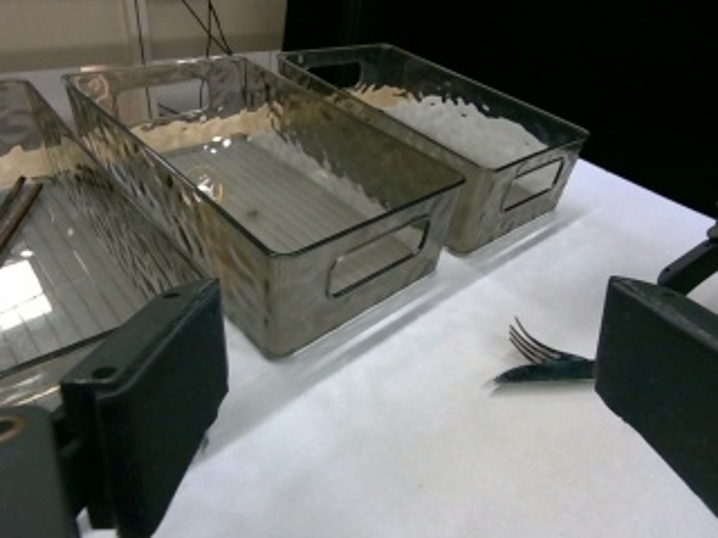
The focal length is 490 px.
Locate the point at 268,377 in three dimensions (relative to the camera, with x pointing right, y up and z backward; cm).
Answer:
(-4.9, -5.9, -26.5)

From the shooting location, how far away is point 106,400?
0.065m

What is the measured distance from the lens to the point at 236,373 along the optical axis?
0.264 metres

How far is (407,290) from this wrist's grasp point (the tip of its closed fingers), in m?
0.226

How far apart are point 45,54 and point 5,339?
1.378 meters

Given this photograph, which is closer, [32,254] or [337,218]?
[32,254]

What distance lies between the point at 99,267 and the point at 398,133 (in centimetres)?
22.9

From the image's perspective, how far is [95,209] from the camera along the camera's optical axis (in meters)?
0.310

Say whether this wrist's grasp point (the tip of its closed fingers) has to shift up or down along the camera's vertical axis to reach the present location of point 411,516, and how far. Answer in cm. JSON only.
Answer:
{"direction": "down", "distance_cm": 10.4}

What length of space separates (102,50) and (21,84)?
1.288 metres

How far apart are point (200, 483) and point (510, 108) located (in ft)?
1.359

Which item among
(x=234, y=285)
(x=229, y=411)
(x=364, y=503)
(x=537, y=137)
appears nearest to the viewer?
(x=364, y=503)

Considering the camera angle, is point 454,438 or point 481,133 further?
point 481,133

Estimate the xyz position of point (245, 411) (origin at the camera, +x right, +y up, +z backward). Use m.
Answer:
(-0.057, -0.072, -0.246)

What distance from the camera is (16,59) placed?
1266mm

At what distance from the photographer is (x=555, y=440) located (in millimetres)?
256

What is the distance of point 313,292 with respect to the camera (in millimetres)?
256

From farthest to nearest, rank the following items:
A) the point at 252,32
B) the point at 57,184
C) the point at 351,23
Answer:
the point at 252,32 > the point at 351,23 > the point at 57,184

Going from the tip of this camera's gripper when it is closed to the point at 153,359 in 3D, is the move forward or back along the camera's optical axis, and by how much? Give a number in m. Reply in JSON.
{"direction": "back", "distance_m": 0.038}

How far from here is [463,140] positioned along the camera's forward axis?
0.512 m

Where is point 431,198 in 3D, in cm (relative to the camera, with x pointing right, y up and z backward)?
(4.4, 4.2, -28.8)

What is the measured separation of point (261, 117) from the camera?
1.509 feet

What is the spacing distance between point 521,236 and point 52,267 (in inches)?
13.67

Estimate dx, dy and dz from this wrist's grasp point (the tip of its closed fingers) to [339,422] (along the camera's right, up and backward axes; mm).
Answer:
(-23, -72, -136)

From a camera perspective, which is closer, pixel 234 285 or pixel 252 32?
pixel 234 285

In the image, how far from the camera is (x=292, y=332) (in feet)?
0.869

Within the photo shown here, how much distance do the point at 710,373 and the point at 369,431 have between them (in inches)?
7.73
